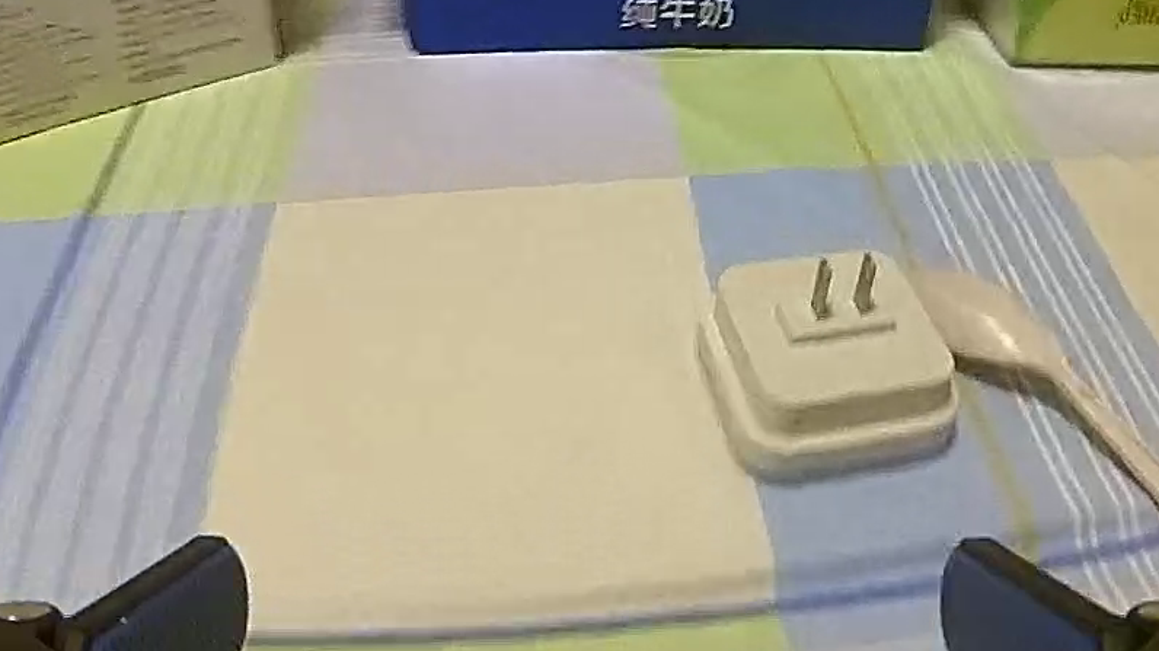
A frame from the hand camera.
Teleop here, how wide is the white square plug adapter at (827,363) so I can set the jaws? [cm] 6.5 cm
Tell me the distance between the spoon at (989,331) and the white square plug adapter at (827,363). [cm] 6.3 cm
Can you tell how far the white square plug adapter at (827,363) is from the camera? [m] 0.276 m
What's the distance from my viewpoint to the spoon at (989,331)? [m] 0.305 m
